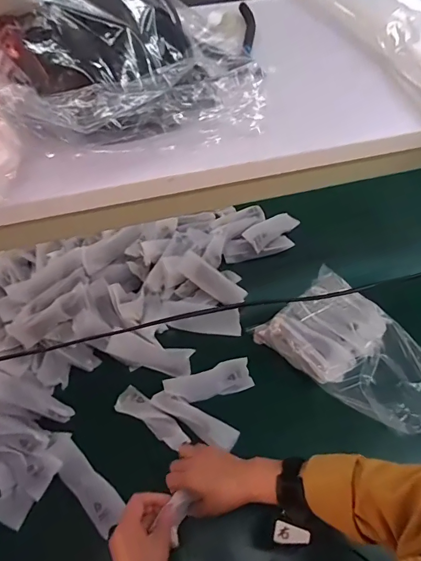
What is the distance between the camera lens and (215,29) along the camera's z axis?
44.0 cm

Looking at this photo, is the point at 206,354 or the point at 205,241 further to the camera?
the point at 205,241

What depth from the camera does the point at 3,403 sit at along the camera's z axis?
60.8cm

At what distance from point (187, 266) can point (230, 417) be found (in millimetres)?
293

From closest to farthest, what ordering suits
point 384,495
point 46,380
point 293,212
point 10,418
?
point 384,495
point 10,418
point 46,380
point 293,212

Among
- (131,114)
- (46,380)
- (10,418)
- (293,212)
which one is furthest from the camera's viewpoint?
(293,212)

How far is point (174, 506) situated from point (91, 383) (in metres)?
0.281

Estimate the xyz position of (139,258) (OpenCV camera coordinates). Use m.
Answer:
(-0.145, -0.044, 0.795)

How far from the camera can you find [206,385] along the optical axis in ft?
2.256

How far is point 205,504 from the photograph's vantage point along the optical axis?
497mm

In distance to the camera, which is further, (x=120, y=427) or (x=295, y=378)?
(x=295, y=378)

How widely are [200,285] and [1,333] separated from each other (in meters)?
0.373

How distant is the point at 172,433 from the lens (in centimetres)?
64.2

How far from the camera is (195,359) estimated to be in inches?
28.89

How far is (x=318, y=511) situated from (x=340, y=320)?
34.8 centimetres

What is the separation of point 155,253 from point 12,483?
45.4 cm

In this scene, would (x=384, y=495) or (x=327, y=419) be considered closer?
(x=384, y=495)

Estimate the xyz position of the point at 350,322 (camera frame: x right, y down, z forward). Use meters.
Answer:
(0.251, 0.076, 0.710)

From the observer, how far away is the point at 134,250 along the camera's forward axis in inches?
31.14

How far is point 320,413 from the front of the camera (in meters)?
0.706

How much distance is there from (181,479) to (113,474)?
135 mm

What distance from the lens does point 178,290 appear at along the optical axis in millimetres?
784

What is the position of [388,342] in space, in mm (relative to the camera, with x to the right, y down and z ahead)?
(318, 112, 707)
